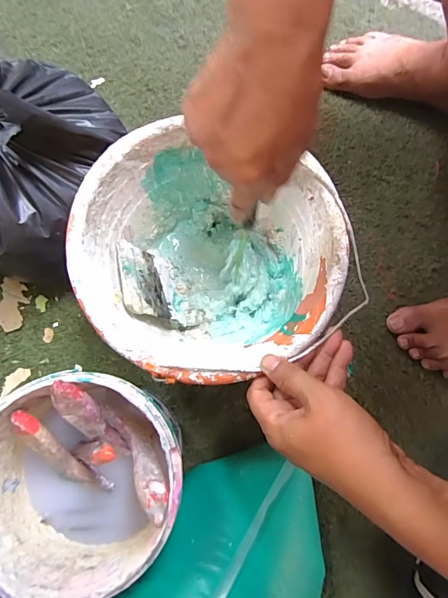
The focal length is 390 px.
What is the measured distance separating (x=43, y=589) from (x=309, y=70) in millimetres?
397

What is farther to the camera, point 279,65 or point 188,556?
point 188,556

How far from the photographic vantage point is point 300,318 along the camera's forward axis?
36.7 centimetres

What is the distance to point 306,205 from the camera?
0.384m

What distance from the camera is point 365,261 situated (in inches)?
19.44

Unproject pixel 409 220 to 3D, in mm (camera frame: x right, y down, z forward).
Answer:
(245, -103, 512)

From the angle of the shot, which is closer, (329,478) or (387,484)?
(387,484)

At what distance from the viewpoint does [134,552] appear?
0.319 m

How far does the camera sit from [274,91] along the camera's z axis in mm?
226

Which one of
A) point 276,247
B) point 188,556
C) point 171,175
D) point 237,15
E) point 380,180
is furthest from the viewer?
point 380,180

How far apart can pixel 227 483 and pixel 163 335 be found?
0.536 ft

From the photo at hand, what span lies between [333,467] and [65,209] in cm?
34.2

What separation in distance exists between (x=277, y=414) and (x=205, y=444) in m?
0.178

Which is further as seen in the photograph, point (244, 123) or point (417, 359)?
point (417, 359)

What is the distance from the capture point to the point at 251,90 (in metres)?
0.230

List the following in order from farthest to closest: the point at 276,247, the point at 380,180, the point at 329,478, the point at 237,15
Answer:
the point at 380,180 > the point at 276,247 > the point at 329,478 > the point at 237,15

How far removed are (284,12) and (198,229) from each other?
0.299 metres

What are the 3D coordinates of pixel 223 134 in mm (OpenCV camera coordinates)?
(0, -106, 251)

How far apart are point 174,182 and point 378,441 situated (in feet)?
1.046

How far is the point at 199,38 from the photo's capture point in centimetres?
55.0

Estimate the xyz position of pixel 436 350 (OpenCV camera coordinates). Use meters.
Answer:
(0.255, 0.062, 0.462)

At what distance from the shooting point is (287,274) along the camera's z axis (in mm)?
440

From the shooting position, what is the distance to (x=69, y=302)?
480 millimetres
